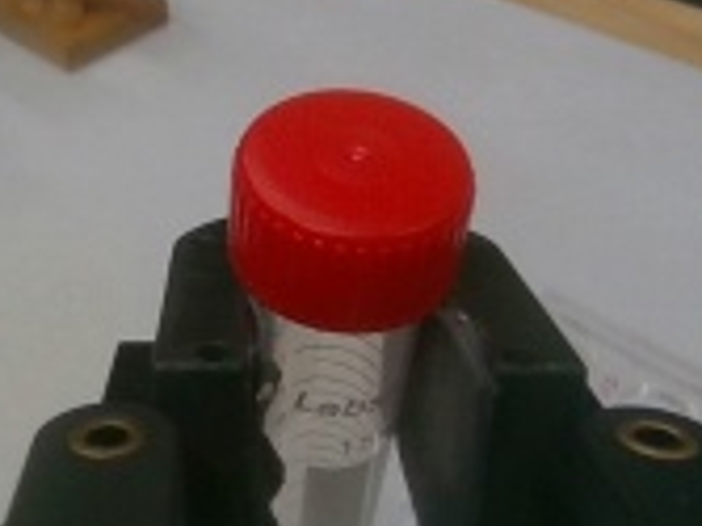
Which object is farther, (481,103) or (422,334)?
(481,103)

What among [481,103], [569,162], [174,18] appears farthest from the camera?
[174,18]

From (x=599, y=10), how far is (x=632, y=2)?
0.078ft

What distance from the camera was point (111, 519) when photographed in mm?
59

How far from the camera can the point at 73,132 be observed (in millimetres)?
396

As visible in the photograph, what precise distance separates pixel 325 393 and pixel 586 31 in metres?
0.427

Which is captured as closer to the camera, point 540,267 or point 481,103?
point 540,267

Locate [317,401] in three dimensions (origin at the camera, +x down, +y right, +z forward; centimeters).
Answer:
(1.3, -0.3, 8.7)

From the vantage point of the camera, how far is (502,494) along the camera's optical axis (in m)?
0.078

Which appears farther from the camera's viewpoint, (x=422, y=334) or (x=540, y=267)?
(x=540, y=267)

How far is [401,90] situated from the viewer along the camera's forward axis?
42.9 cm

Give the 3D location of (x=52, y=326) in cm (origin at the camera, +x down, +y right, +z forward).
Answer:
(2.2, -10.5, 31.2)

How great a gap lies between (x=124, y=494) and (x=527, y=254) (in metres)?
0.300

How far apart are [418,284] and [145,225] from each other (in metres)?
0.287

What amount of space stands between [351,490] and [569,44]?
1.335ft

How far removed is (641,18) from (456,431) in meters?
0.494

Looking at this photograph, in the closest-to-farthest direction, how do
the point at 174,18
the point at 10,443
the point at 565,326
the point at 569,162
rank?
the point at 565,326 → the point at 10,443 → the point at 569,162 → the point at 174,18

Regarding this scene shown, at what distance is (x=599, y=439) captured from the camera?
72 mm

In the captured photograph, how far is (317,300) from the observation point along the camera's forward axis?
79 mm

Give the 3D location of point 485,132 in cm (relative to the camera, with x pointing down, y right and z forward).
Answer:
(-5.7, 5.7, 40.7)

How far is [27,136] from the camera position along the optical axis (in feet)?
1.287

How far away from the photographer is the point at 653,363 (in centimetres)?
21.9

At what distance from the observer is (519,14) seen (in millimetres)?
486
